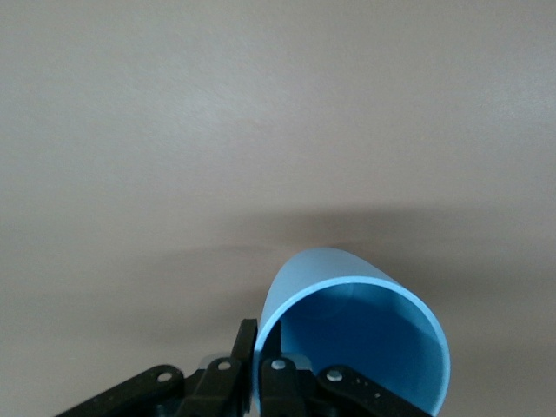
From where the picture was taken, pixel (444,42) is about 0.25m away.
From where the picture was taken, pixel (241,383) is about 0.12m away.
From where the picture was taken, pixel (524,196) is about 0.28m away.
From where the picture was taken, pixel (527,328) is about 0.30m away.
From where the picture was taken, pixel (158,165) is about 0.27m away.
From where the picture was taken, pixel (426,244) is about 0.28m away.
